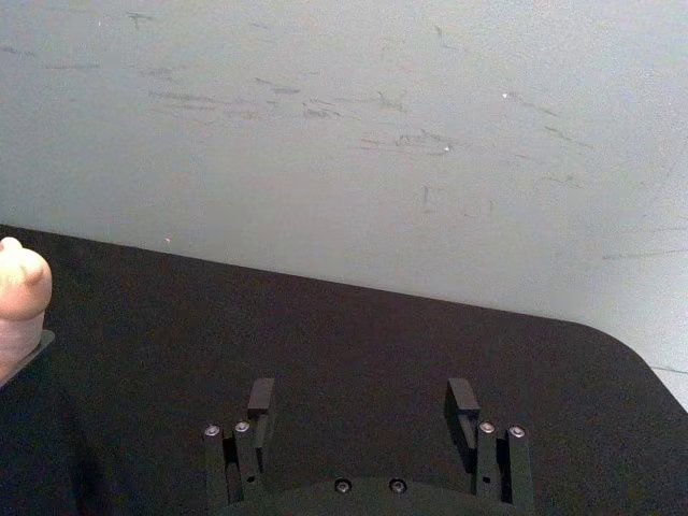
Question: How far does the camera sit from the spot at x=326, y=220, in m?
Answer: 0.418

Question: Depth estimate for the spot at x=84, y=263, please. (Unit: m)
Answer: 0.400

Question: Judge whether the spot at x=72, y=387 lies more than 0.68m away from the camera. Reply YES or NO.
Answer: NO.

